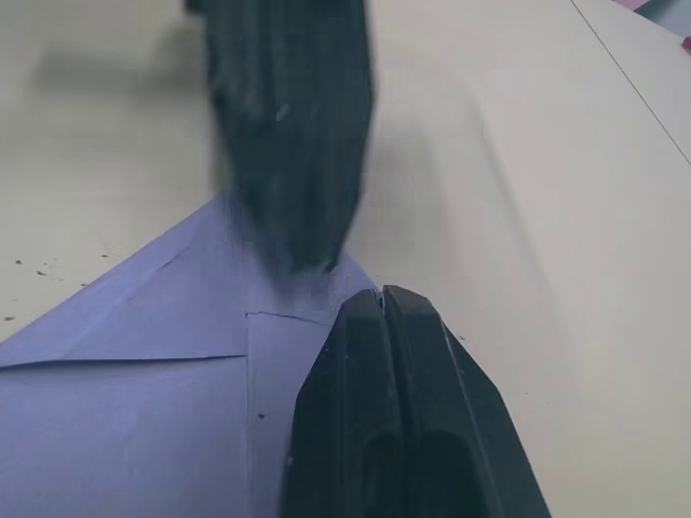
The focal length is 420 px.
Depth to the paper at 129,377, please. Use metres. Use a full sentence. The range from the camera to the paper at 129,377 is 0.080 m.
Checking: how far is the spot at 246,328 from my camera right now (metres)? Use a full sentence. From the look of it, the spot at 246,328 is 0.092 m from the camera.
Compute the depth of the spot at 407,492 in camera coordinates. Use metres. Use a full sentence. From the lens, the spot at 407,492 is about 0.058 m away.
